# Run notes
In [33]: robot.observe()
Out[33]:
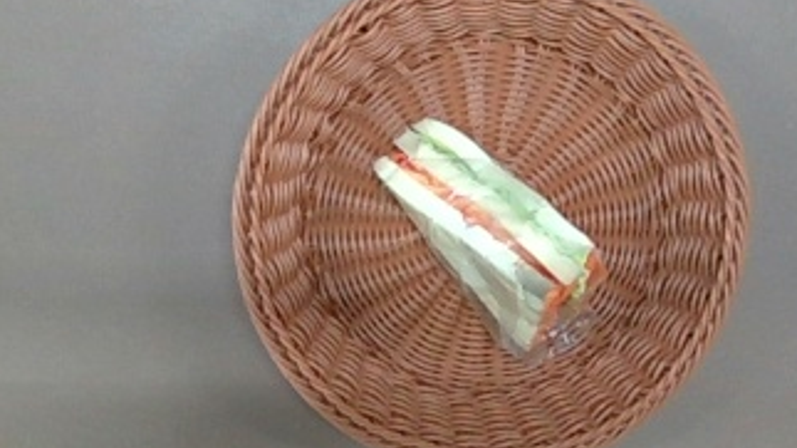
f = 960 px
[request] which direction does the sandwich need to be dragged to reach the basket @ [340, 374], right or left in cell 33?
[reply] left
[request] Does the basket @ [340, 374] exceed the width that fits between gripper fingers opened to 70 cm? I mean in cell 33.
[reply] no
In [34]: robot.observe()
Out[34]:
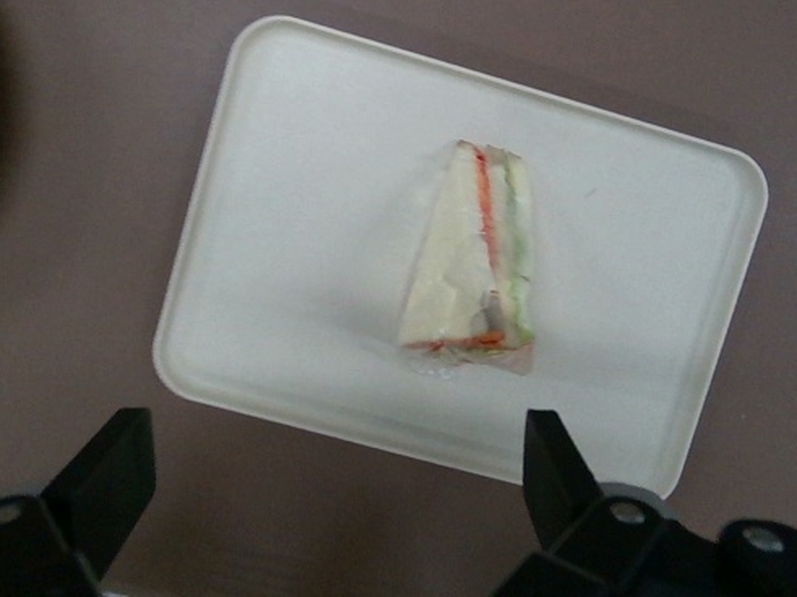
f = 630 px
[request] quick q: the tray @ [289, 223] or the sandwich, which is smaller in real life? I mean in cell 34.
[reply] the sandwich
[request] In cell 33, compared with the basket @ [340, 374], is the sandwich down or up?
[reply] up
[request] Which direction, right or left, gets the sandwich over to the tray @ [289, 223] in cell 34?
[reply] left
